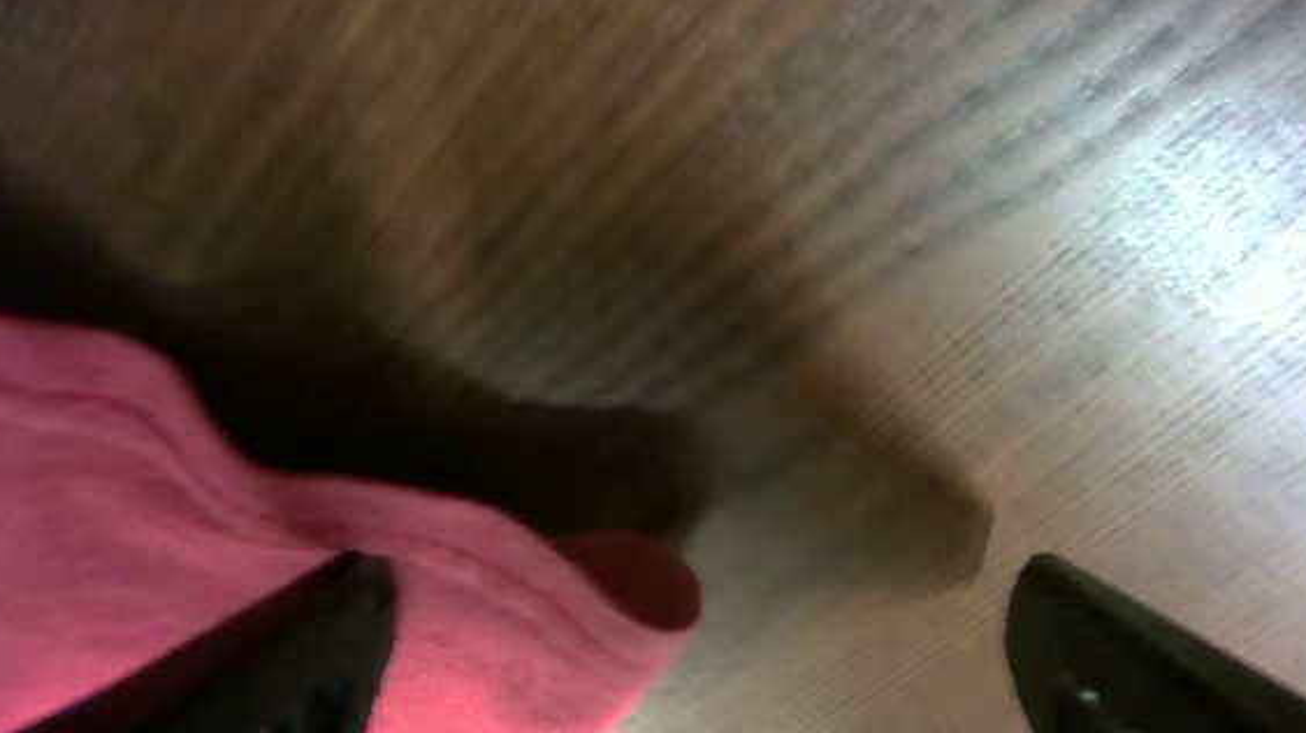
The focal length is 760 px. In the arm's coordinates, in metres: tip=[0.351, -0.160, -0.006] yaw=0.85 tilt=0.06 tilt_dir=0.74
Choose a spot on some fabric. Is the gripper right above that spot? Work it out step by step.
Fabric: at (135, 534)
Where the gripper would land: (696, 589)
Offset right in the image ≈ -0.063 m
Offset up in the image ≈ 0.014 m
Image right, in the arm's axes = (cos(yaw), sin(yaw)) = (cos(0.85), sin(0.85)) = (0.660, 0.751)
Image up, in the arm's axes = (-sin(yaw), cos(yaw)) = (-0.751, 0.660)
Move = offset right · image right + offset up · image up = -0.063 · (0.660, 0.751) + 0.014 · (-0.751, 0.660) = (-0.052, -0.038) m
New position = tip + move = (0.351, -0.160) + (-0.052, -0.038) = (0.299, -0.198) m
Length of the move = √((-0.052)² + (-0.038)²) = 0.064 m
Lined up (within 0.02 m)? 0.064 ≥ 0.02, so no
